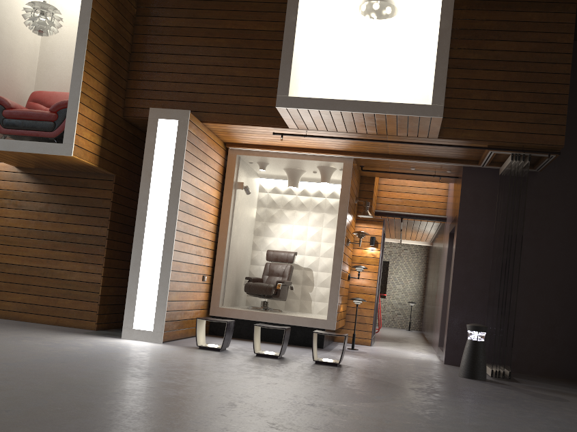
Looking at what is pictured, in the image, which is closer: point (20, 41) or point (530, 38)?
point (530, 38)

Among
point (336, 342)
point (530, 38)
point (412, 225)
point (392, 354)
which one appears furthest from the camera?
point (412, 225)

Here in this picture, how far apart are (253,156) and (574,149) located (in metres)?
4.91

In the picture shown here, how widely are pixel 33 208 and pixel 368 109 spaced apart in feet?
16.6

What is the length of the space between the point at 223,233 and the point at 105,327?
229 cm

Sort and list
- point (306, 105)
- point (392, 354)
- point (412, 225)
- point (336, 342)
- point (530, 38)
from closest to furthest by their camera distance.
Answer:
1. point (306, 105)
2. point (530, 38)
3. point (392, 354)
4. point (336, 342)
5. point (412, 225)

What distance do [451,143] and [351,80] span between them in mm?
1891

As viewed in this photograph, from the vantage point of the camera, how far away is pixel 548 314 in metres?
8.75

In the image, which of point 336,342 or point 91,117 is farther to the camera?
point 336,342

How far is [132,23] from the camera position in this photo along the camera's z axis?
8.96m

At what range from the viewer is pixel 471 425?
178 inches

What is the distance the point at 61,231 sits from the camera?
879cm

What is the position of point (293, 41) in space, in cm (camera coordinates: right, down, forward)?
(7, -212, 755)

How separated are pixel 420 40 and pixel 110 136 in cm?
467

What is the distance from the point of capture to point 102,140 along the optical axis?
8.34 m

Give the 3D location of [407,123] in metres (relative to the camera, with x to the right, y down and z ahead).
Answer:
(1.47, -1.13, 7.51)

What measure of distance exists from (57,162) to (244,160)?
10.1 feet

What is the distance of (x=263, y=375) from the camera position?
236 inches

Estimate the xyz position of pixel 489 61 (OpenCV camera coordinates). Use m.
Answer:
(2.65, -2.02, 8.02)

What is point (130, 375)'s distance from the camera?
17.0 ft

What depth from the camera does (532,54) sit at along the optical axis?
7925 mm

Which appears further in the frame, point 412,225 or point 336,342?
point 412,225

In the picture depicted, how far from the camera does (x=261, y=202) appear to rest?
447 inches
